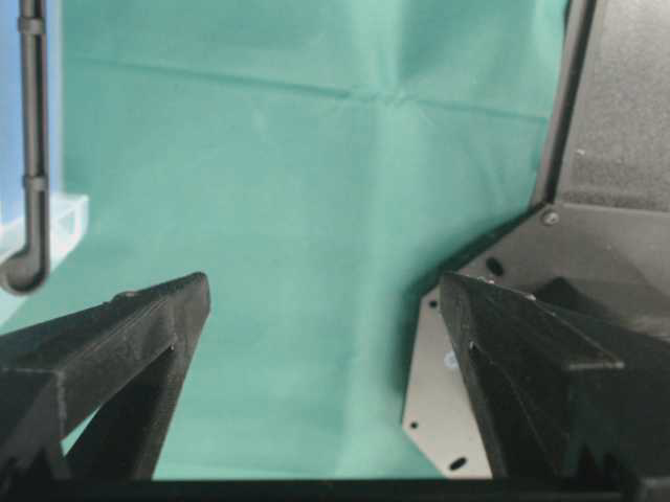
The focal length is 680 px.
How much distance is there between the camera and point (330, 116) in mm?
367

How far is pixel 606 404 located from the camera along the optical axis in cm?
8.0

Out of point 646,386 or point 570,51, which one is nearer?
point 646,386

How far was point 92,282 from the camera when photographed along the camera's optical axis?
39.2 centimetres

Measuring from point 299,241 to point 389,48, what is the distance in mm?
116

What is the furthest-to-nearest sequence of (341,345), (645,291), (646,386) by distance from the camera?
1. (341,345)
2. (645,291)
3. (646,386)

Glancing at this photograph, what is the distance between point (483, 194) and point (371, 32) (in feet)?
0.352

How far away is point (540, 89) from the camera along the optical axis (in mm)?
364

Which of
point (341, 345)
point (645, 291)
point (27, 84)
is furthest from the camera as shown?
point (341, 345)

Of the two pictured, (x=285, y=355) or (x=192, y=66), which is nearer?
(x=192, y=66)

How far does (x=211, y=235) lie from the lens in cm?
38.6

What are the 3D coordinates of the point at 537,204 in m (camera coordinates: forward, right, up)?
(0.377, 0.114, 0.031)

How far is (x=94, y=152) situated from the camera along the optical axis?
368 mm

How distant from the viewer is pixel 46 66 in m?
0.263

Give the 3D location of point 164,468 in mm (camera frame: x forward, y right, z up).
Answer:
(433, -106, -133)

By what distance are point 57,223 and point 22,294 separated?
0.066 metres

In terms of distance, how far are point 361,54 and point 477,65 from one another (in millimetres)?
62

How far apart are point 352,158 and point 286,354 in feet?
0.409

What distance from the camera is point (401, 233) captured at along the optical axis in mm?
389

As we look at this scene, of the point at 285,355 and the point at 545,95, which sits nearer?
the point at 545,95

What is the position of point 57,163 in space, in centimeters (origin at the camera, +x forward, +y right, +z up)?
(36.7, -14.8, 5.2)

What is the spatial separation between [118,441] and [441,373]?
0.971 feet

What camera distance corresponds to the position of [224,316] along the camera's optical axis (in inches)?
15.82
